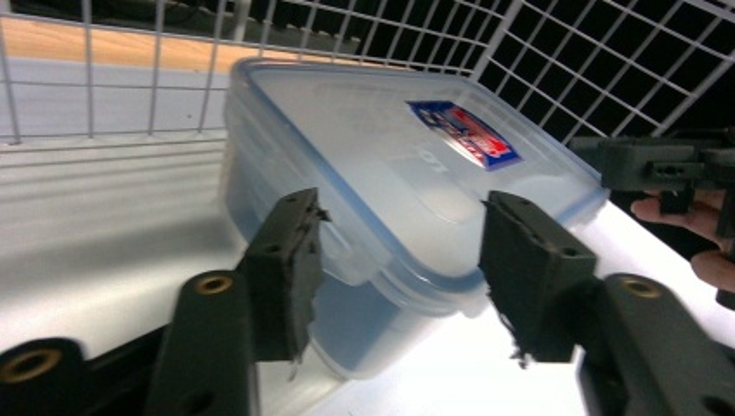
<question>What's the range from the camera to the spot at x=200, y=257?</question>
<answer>6.1 in.</answer>
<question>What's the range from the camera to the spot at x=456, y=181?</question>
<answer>5.8 in.</answer>
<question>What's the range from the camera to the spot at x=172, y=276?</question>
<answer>5.7 in.</answer>
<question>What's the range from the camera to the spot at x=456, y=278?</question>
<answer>3.9 in.</answer>
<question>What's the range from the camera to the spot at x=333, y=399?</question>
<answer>5.9 in.</answer>
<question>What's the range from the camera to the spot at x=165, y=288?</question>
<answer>5.5 in.</answer>
